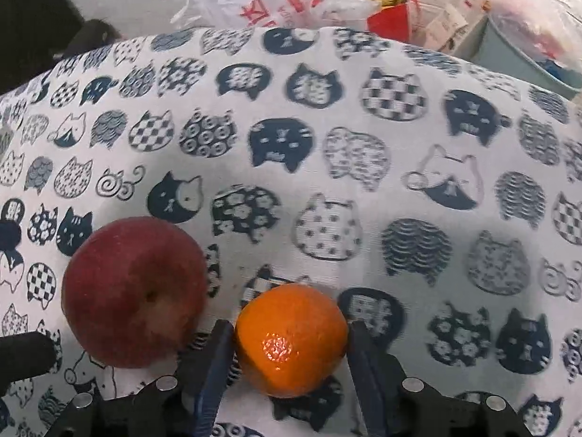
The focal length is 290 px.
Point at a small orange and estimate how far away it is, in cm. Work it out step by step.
Position in the image: (292, 329)
Opposite edges: (242, 369), (339, 310)
Size in pixels = sqrt((339 - 242)**2 + (369 - 310)**2) = 114 px
Actual size ~ 4.3 cm
Distance from the camera = focal length * actual size / size in pixels = 290 * 4.3 / 114 = 10.9 cm
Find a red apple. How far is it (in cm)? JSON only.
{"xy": [135, 284], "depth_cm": 10.0}
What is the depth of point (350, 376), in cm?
13.5
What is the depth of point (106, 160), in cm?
17.9
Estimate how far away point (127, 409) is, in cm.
6.6
